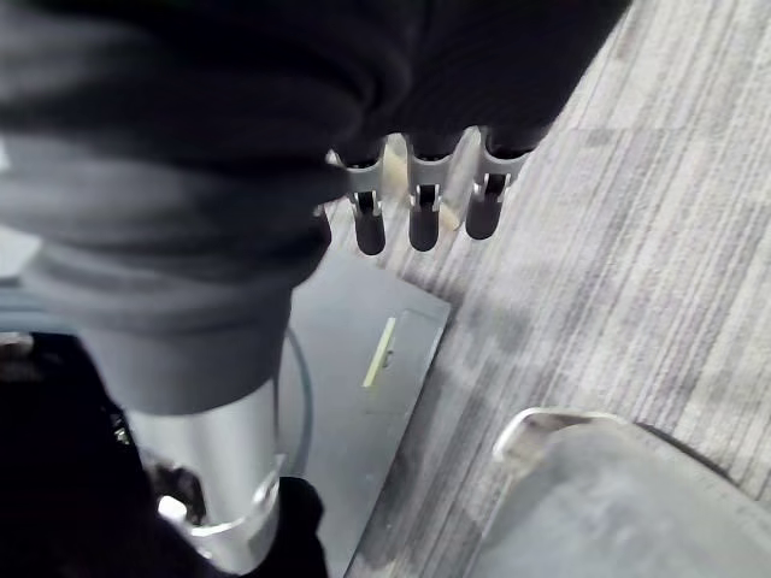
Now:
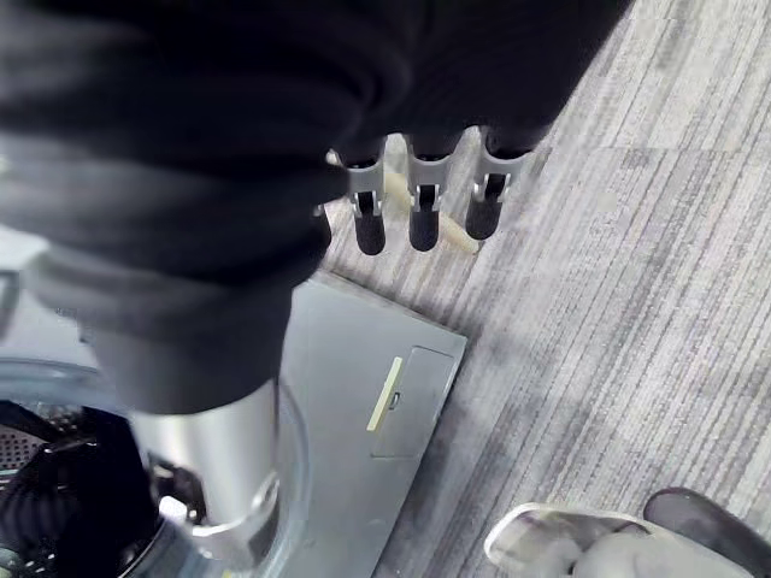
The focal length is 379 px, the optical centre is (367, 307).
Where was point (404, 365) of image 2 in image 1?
[396, 325]
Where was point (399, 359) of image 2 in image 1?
[392, 319]
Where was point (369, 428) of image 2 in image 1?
[364, 384]
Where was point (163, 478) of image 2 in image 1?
on the gripper
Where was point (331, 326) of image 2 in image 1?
[331, 281]
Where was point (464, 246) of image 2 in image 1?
[445, 222]
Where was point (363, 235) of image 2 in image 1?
on the gripper
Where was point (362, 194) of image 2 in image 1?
on the gripper
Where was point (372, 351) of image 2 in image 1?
[367, 307]
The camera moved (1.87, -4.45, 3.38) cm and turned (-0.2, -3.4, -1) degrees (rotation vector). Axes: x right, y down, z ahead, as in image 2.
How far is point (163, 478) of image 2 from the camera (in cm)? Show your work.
Match in image 1: it moves with the camera, so can't triangulate
Depth by eye ≈ 7.4 cm
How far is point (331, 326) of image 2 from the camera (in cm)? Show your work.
Match in image 1: (331, 281)
Lens distortion: small
Without the rotation = (331, 281) rotated by (0.2, 3.4, 1) degrees = (354, 279)
Parallax in y = 279 − 326 = -47 px
Pixels from centre = 279 − 307 = -28 px
Depth = (focal length × move down − pixels from centre × move ahead) / parallax = (379 × (-4.45) − (-28) × 3.38) / (-47) = (-1686.55 − (-94.64)) / (-47) = -1591.91 / (-47) = 33.9 cm
